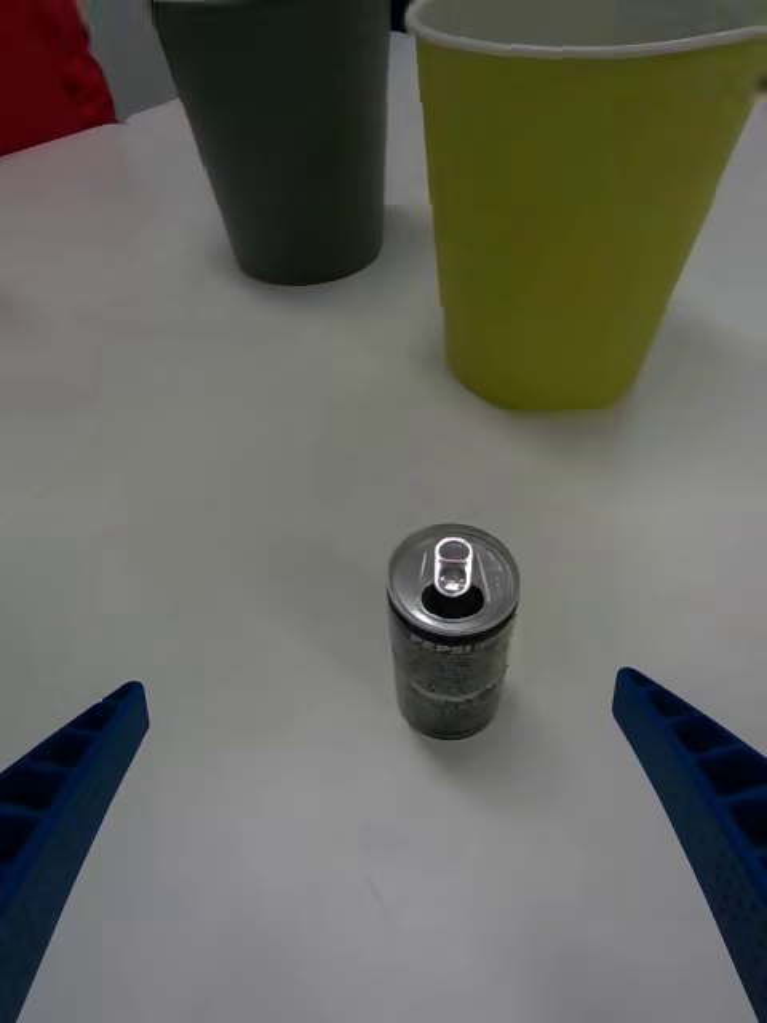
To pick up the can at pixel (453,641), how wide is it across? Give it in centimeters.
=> Probably around 4.9 cm.
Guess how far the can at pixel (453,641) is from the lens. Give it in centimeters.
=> The depth is 23.0 cm.
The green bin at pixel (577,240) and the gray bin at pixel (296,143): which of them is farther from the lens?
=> My answer is the gray bin.
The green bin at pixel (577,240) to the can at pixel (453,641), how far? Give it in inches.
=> 9.8 in
